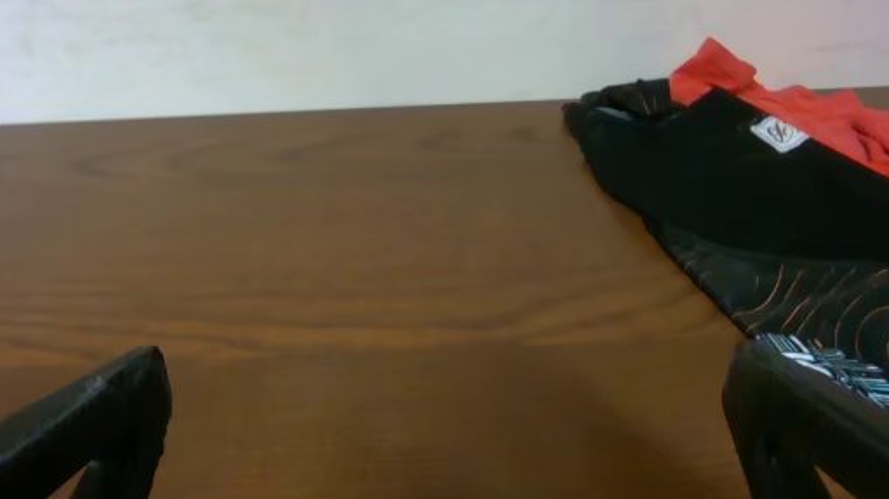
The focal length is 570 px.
Operator: What's the along-axis gap between the gripper tips and the jersey at pixel (795, 221)?
Robot: About 27.0 centimeters.
Operator: Does the jersey at pixel (795, 221) appear on the left or right relative to the tool tip?
Robot: Right.
